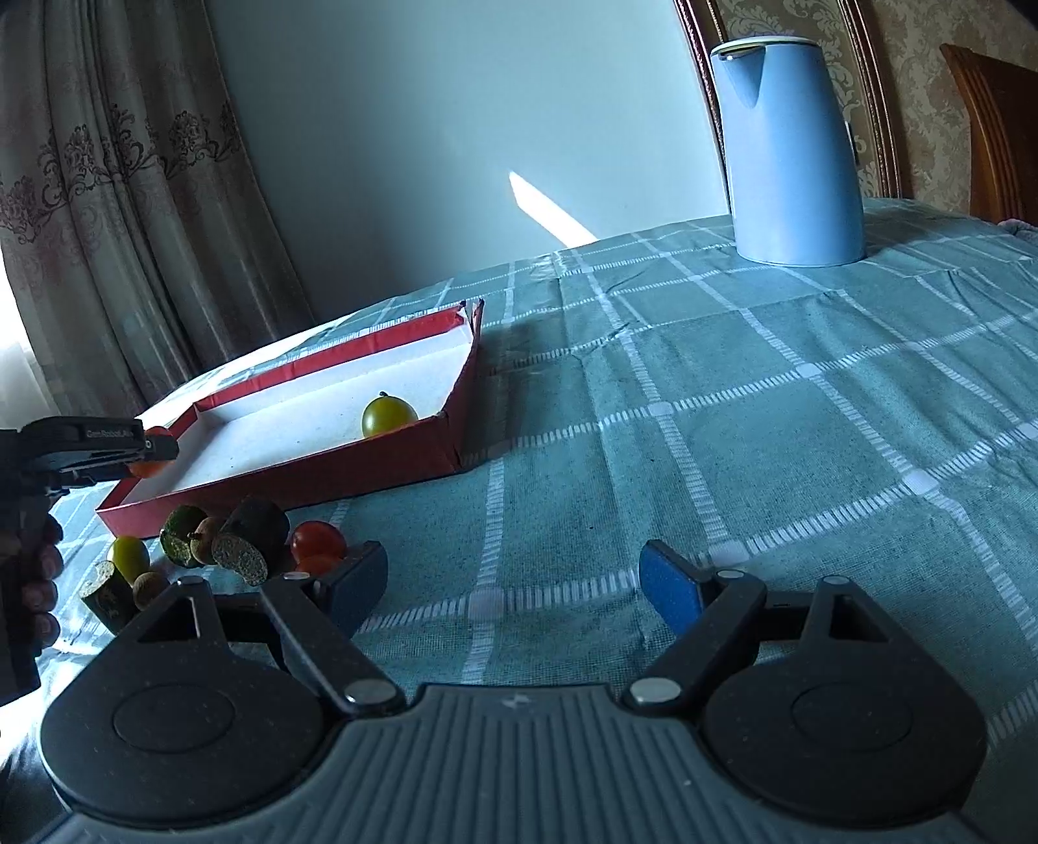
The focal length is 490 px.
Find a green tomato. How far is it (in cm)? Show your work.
Pixel: (383, 406)
Opposite edges: (362, 419), (409, 404)
Apparent size = √((409 - 362)² + (419 - 404)²) = 49 px
Actual size ≈ 2.9 cm
Distance from the camera = focal length · actual size / apparent size = 490 · 2.9 / 49 = 29.0 cm
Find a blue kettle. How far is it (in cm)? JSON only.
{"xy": [795, 191], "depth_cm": 35.0}
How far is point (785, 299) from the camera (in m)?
0.323
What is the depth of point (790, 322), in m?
0.285
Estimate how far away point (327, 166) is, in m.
1.117
